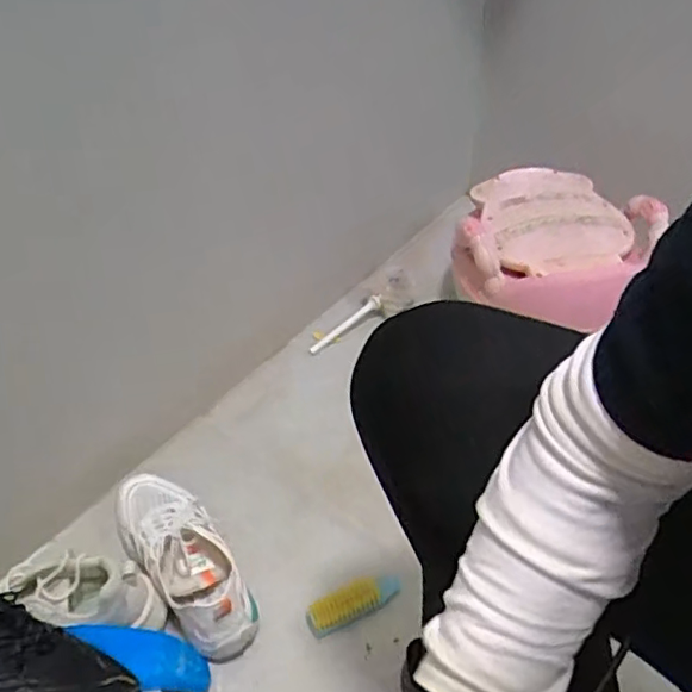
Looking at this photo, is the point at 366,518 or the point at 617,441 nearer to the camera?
the point at 617,441

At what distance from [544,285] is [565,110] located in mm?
774

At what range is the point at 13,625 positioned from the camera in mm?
719

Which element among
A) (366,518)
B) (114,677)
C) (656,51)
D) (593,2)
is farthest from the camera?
(656,51)

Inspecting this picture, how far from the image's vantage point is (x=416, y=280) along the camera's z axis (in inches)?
49.37

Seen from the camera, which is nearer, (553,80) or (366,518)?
(366,518)

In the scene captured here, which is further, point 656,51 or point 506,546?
point 656,51

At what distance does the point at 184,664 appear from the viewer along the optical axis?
0.78 m

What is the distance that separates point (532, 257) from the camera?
1.06 m

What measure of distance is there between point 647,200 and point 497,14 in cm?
51.2

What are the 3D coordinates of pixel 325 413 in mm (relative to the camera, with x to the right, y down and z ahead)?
(-31, 104, 1095)

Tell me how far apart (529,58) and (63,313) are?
1.11m

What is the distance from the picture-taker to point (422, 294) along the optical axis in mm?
1272

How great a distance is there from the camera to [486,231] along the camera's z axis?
1.09 meters

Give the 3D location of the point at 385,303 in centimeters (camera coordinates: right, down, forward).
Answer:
(6.9, -7.5, 123.1)

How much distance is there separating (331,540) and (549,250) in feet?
1.73

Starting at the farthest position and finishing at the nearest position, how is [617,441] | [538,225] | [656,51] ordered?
1. [656,51]
2. [538,225]
3. [617,441]

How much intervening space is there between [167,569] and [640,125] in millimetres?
1494

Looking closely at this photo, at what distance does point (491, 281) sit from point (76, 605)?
69.0cm

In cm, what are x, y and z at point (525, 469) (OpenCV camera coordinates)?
(10.1, 7.0, 40.0)

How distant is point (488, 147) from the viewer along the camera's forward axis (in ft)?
5.00

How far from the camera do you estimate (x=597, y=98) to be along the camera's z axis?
1627mm

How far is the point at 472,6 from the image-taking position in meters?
1.32
